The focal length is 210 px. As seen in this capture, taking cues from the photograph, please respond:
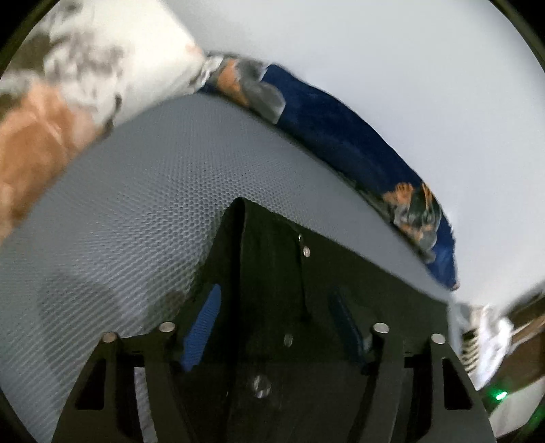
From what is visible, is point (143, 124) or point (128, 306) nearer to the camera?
point (128, 306)

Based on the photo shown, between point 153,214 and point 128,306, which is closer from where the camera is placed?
point 128,306

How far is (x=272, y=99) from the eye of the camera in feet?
0.978

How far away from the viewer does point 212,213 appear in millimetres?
223

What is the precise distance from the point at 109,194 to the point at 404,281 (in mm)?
511

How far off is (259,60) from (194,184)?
30.6cm

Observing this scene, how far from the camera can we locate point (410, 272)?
42.0 cm

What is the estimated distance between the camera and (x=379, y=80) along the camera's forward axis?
29.2cm

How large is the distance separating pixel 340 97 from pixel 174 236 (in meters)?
0.389

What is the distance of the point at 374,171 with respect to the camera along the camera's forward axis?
35.2 cm

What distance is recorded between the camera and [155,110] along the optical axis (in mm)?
224

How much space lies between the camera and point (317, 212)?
317 mm

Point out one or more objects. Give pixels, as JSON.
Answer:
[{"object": "pants", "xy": [273, 258]}]

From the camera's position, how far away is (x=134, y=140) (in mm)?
200

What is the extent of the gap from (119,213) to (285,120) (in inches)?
11.12

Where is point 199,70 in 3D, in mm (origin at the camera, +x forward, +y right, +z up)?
(247, -116, 253)

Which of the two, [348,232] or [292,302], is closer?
[292,302]

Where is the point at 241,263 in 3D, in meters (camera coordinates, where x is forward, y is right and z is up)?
(0.201, -0.030, -0.032)
